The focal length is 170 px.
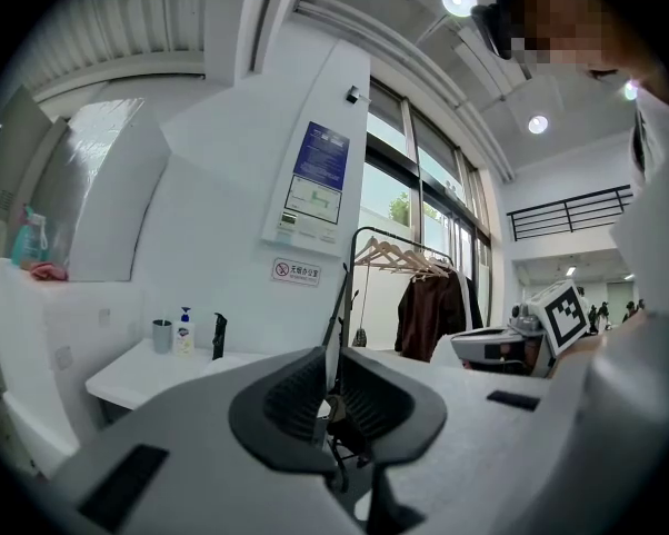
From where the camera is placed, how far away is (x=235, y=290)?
2.335 ft

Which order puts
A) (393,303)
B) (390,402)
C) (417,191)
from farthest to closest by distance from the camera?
1. (417,191)
2. (393,303)
3. (390,402)

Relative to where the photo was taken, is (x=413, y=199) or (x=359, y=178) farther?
(x=413, y=199)

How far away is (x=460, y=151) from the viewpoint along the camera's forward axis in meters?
2.894

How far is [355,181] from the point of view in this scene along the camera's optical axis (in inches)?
39.99

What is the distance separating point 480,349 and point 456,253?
2.596 m

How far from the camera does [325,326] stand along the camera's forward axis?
89.7 cm

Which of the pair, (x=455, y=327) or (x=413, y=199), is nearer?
(x=455, y=327)

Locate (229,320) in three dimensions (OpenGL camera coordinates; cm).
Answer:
(-48.9, -25.0, -68.7)

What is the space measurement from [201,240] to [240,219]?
0.693 ft

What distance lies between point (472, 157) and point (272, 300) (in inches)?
208.45

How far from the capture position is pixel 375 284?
1358 millimetres

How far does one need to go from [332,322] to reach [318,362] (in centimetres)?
80.7

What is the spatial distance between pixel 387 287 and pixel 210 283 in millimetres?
1292

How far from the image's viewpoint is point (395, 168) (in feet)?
5.614

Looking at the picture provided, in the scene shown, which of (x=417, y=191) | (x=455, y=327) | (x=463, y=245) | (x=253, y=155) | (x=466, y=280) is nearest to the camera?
(x=253, y=155)

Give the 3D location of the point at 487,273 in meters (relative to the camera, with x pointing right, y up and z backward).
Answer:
(3.362, -0.125, -2.942)

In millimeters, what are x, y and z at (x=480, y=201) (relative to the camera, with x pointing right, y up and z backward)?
(3649, 1636, -3245)

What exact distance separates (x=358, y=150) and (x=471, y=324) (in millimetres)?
1460

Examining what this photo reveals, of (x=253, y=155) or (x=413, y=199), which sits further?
(x=413, y=199)

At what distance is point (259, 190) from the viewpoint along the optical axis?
0.787 metres

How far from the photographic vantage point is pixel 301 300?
33.59 inches

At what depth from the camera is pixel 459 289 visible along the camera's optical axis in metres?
0.945
